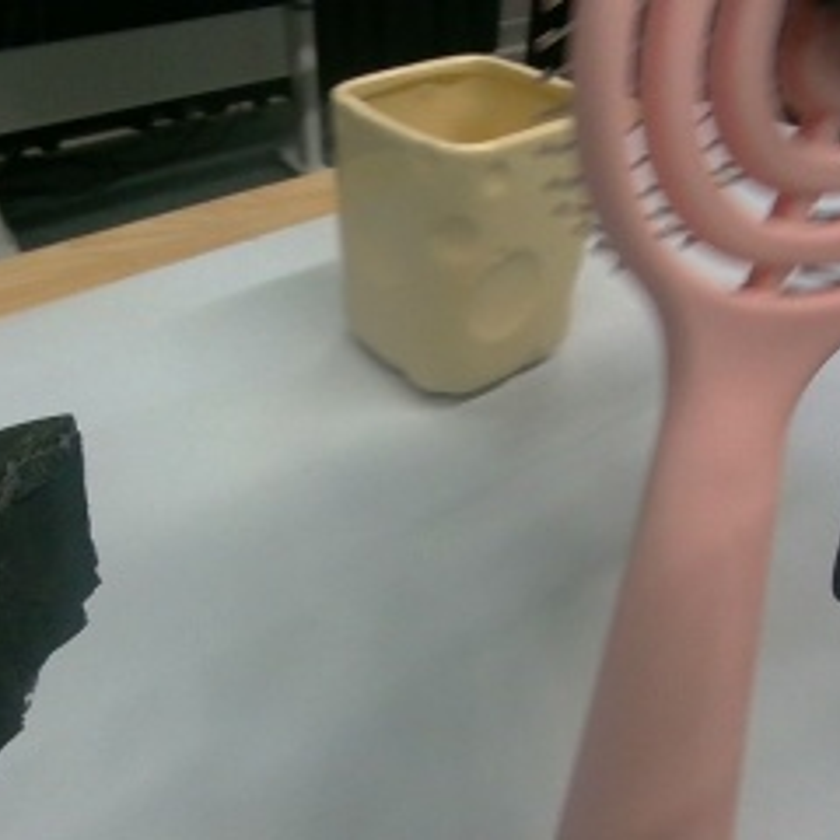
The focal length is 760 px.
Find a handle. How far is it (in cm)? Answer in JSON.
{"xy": [701, 579], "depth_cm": 11.3}
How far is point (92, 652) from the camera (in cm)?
23.2
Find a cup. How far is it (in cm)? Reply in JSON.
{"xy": [456, 218], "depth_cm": 26.0}
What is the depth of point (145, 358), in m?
0.343
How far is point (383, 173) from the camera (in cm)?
26.8
